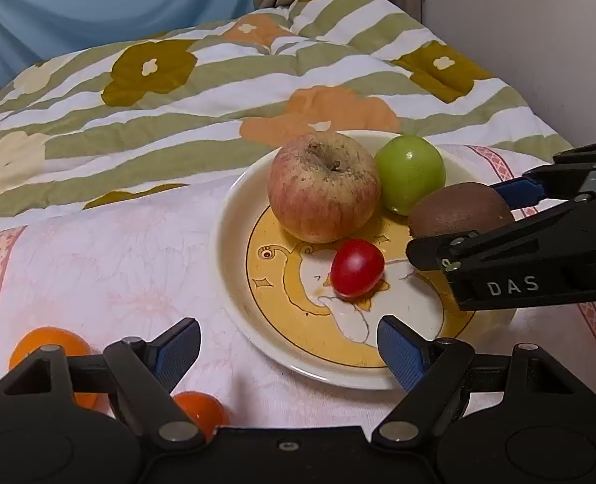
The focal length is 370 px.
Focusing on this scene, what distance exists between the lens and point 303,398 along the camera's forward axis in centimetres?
19.5

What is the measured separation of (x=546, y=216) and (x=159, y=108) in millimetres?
750

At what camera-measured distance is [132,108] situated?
2.397 ft

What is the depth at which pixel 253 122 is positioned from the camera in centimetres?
65.6

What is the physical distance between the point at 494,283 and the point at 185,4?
1.44 meters

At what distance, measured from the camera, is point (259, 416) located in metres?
0.19

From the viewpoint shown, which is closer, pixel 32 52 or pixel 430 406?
pixel 430 406

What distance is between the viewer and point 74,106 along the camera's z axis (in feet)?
2.48

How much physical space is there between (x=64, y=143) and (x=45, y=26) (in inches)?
32.98

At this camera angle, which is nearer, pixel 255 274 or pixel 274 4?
pixel 255 274

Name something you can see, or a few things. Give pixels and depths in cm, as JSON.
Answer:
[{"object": "pink floral cloth", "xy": [120, 263], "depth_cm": 26.0}]

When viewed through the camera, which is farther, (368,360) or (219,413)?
(368,360)

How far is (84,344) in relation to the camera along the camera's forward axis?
0.631 feet

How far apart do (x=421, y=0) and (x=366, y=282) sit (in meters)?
1.39

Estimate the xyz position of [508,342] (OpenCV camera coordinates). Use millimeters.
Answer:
(134, 64, 204)

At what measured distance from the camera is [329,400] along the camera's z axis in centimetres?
19.3

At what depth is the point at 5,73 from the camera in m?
1.05

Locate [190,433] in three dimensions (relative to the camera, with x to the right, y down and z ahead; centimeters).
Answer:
(-2.0, 3.5, 6.0)
